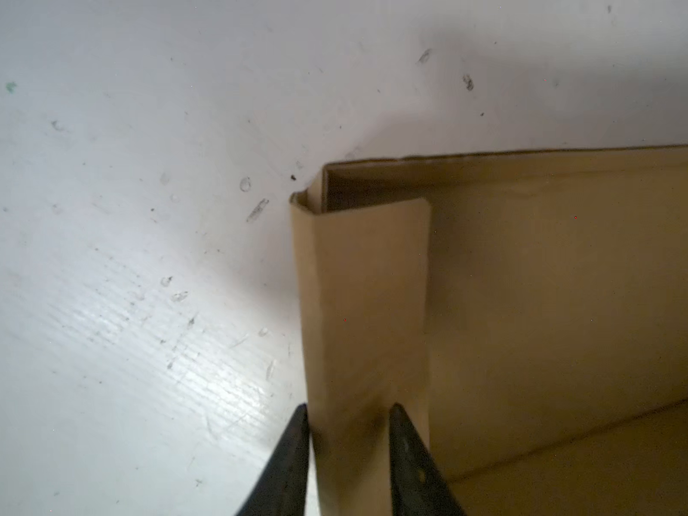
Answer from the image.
What's the range from the camera to the spot at <655, 263>? Give it in centimeters.
=> about 17.0 cm
Range to the spot at <289, 429>? Give it in centimeters.
=> about 8.2 cm
Please report the distance between the lens and the spot at <550, 63>. Give it in centimeters.
=> about 13.9 cm
How far off is the spot at <670, 255> from whoever took this picture? Give it in centimeters.
=> about 17.2 cm
